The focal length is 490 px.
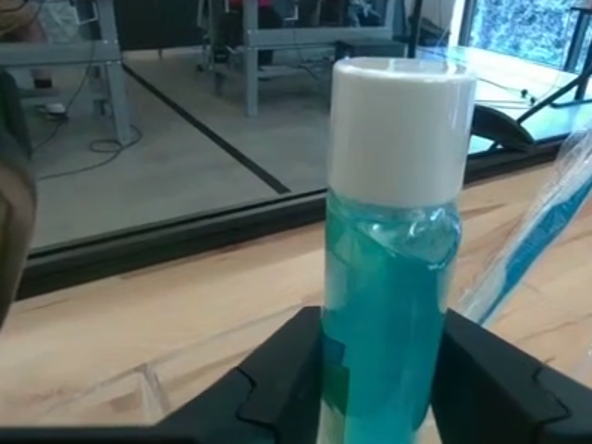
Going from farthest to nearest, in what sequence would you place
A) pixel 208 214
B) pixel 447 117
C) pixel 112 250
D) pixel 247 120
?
pixel 247 120
pixel 208 214
pixel 112 250
pixel 447 117

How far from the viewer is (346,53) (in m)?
3.370

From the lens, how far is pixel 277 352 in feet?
0.261

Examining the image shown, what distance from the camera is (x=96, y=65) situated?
262.3cm

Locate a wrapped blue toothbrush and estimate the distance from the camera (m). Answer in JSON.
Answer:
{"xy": [568, 198], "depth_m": 0.139}

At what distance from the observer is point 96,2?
2469mm

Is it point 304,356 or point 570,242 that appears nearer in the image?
point 304,356

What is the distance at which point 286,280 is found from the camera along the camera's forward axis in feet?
0.977

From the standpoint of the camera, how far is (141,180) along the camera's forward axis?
2.418 meters

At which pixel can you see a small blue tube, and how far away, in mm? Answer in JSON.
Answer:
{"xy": [392, 332], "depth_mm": 81}

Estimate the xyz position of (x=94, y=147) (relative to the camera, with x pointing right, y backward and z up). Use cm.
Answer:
(-110.5, -276.6, 41.1)

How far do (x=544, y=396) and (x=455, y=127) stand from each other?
4.0cm

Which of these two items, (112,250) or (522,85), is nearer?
(112,250)

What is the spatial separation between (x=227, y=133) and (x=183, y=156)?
43.3 centimetres

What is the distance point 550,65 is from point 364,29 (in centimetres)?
202.8

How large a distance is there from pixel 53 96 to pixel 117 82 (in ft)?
1.670

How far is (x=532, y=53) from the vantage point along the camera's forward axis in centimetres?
437.6

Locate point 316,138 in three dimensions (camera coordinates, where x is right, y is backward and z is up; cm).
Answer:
(13.1, -302.8, 51.8)

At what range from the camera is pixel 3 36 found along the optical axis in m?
2.508
